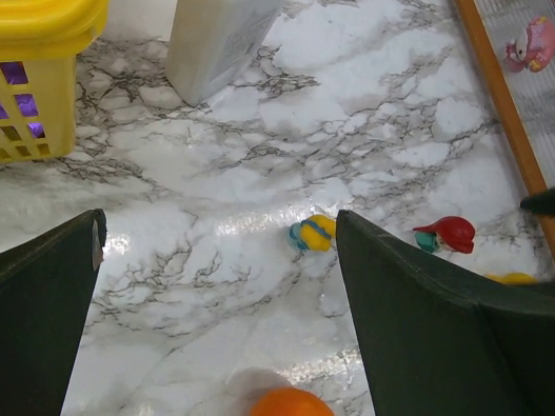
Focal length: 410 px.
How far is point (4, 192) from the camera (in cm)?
33.1
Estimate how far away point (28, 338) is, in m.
0.096
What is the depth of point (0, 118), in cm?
23.1
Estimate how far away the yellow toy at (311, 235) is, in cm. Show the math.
Physical span: about 2.9 cm
Endpoints: (311, 215), (311, 250)
Span in the image = 250 - 215 = 35 px
Distance = focal length * physical span / span in the image = 410 * 2.9 / 35 = 34.0 cm
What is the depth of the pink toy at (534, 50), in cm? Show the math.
Physical span: about 4.4 cm
Endpoints: (520, 35), (547, 64)
Span in the image = sqrt((547 - 520)^2 + (64 - 35)^2) = 40 px
Distance = focal length * physical span / span in the image = 410 * 4.4 / 40 = 45.1 cm
